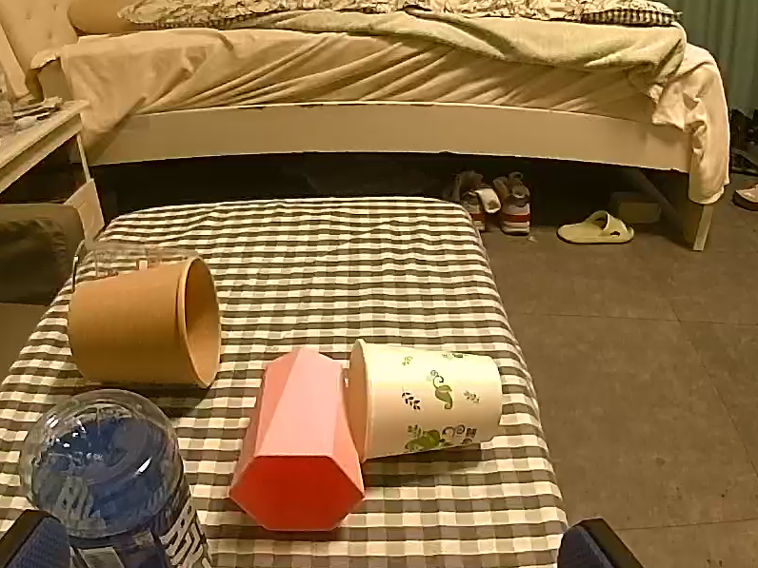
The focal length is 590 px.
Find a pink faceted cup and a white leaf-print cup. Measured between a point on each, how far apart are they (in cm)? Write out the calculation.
Pink faceted cup: pixel (304, 443), depth: about 28.3 cm
White leaf-print cup: pixel (428, 402), depth: about 31.2 cm
Gap in the image plane: about 6.8 cm
Depth gap = 31.2 - 28.3 = 2.9 cm
Distance = sqrt(gap in the image plane^2 + depth gap^2) = sqrt(6.8^2 + 2.9^2) = 7.4 cm
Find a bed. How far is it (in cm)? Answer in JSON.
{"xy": [394, 82], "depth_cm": 136.1}
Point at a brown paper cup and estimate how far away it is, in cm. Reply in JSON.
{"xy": [147, 336], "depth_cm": 35.8}
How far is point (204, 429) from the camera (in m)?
0.38
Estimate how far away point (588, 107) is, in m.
1.31
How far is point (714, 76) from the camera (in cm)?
119.0
